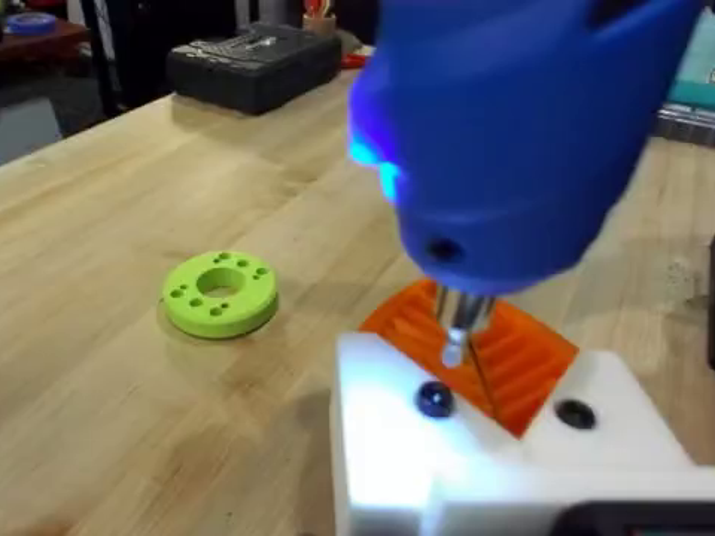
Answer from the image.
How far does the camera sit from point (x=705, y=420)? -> Around 0.373 metres.
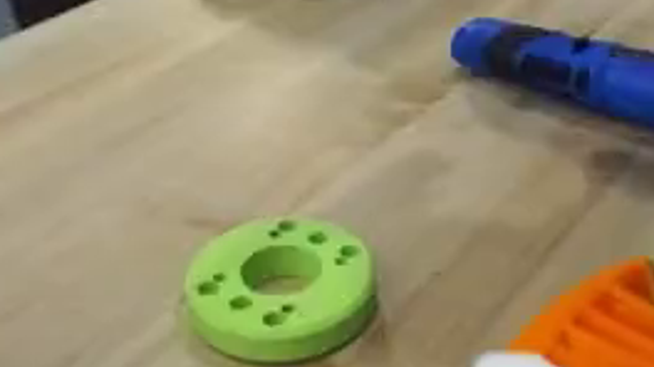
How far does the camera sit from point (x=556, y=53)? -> Around 0.573 metres.
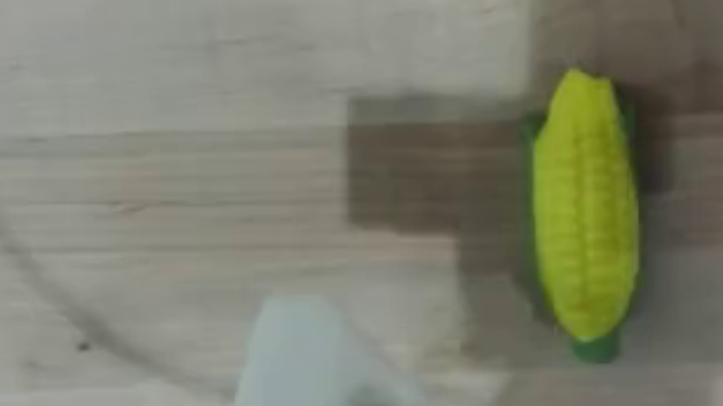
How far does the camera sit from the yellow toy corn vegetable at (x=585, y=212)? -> Around 0.250 metres.
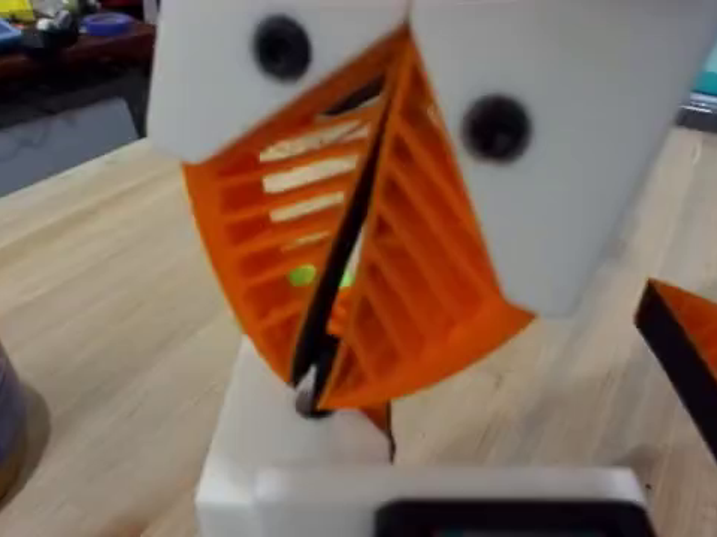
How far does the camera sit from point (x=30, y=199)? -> Around 0.572 metres.
